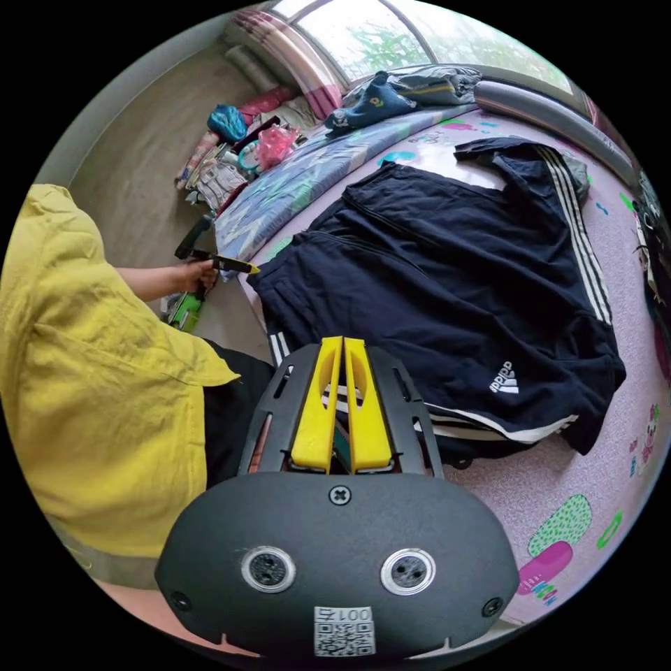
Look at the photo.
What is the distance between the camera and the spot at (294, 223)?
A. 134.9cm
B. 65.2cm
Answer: B
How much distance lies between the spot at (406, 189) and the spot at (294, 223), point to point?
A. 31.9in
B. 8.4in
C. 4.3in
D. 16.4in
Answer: D
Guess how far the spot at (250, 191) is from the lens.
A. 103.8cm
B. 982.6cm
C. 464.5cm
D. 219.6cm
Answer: A
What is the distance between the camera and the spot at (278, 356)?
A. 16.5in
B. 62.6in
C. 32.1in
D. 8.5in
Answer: A
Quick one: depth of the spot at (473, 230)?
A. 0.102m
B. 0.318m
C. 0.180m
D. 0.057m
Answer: B
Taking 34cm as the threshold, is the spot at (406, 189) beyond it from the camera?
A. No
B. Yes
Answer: B
